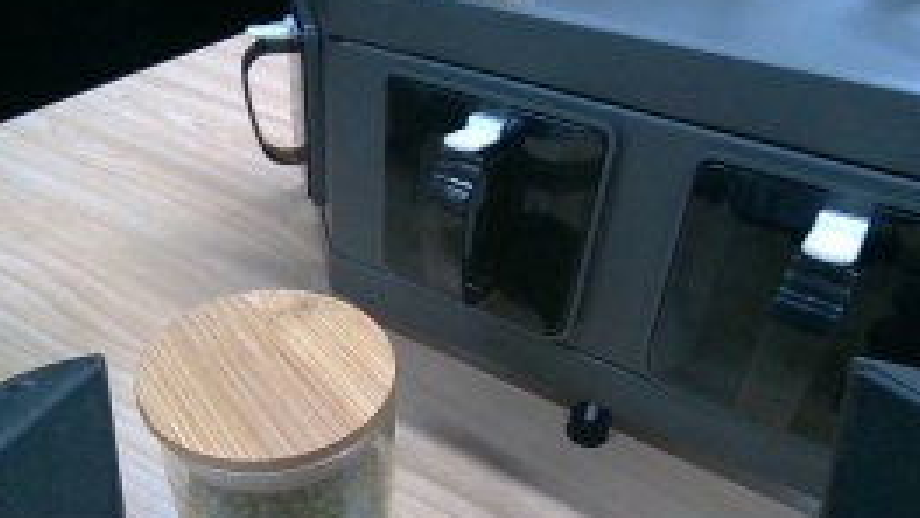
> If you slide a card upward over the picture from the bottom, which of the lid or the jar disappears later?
The lid.
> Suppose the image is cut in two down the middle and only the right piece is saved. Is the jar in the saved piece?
No.
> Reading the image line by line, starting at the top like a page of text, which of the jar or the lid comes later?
The jar.
